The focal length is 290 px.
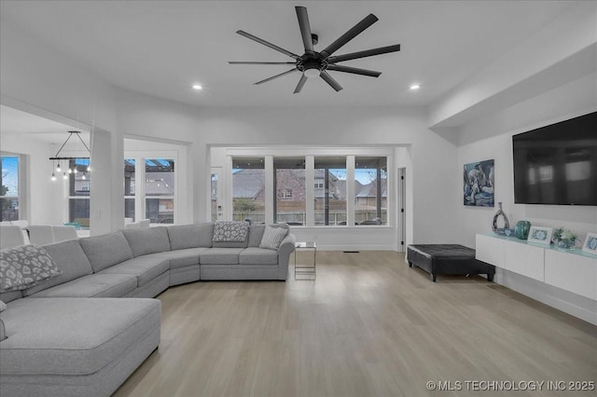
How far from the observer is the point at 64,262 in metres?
3.19

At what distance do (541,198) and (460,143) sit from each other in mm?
2236

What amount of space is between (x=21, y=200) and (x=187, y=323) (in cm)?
665

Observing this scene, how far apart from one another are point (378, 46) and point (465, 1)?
974 millimetres

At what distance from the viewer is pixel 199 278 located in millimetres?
4684

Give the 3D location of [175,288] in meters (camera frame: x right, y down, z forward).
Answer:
(-1.83, 1.34, 4.37)

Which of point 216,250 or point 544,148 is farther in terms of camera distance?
point 216,250

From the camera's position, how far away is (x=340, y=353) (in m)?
2.51

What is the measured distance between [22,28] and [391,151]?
6818 mm

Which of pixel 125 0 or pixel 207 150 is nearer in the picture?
pixel 125 0

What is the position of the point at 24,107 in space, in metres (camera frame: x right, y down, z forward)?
(-3.10, -1.03, 3.32)

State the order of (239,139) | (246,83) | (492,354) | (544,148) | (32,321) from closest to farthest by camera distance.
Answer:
(32,321) < (492,354) < (544,148) < (246,83) < (239,139)

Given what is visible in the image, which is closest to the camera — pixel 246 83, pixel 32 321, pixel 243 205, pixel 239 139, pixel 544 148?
pixel 32 321

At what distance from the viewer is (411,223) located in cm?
577

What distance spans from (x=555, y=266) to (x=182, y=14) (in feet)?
14.8

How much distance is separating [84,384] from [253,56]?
3509 mm

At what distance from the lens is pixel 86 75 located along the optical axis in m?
4.13

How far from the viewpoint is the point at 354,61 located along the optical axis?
386cm

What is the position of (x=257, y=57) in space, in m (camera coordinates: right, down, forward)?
(-0.50, -1.76, 3.65)

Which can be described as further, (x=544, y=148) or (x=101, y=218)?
(x=101, y=218)

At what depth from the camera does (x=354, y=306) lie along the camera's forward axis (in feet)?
11.9

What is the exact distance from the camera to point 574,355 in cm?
247

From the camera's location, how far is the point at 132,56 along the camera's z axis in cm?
366
